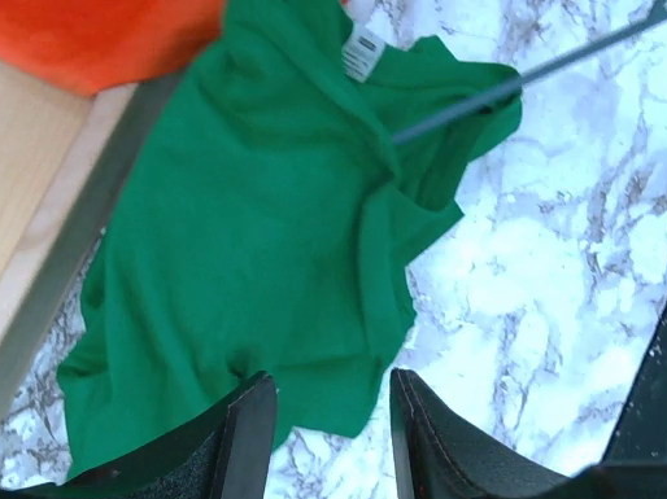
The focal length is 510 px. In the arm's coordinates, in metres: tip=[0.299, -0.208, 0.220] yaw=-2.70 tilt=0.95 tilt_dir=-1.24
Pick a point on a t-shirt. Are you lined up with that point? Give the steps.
T-shirt: at (271, 219)
Going straight down, the gripper lands at: (301, 365)
Error right in the picture ≈ -0.018 m
Error up in the picture ≈ 0.078 m
Picture right, in the arm's axes = (cos(yaw), sin(yaw)) = (cos(-2.70), sin(-2.70)) = (-0.904, -0.427)
Picture up, in the arm's axes = (-sin(yaw), cos(yaw)) = (0.427, -0.904)
Move = error right * picture right + error up * picture up = -0.018 * (-0.904, -0.427) + 0.078 * (0.427, -0.904) = (0.050, -0.063) m
Target = tip + move = (0.299, -0.208) + (0.050, -0.063) = (0.349, -0.271) m
Distance to move = sqrt(0.050^2 + (-0.063)^2) = 0.080 m
Lined up (within 0.02 m)? 0.080 >= 0.02, so no
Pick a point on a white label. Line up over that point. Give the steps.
White label: at (365, 48)
Going straight down, the gripper lands at: (301, 365)
Error right in the picture ≈ 0.038 m
Error up in the picture ≈ 0.195 m
Picture right, in the arm's axes = (cos(yaw), sin(yaw)) = (cos(-2.70), sin(-2.70)) = (-0.904, -0.427)
Picture up, in the arm's axes = (-sin(yaw), cos(yaw)) = (0.427, -0.904)
Move = error right * picture right + error up * picture up = 0.038 * (-0.904, -0.427) + 0.195 * (0.427, -0.904) = (0.049, -0.193) m
Target = tip + move = (0.299, -0.208) + (0.049, -0.193) = (0.348, -0.401) m
Distance to move = sqrt(0.049^2 + (-0.193)^2) = 0.199 m
Lined up before moving (within 0.02 m)? 0.199 >= 0.02, so no
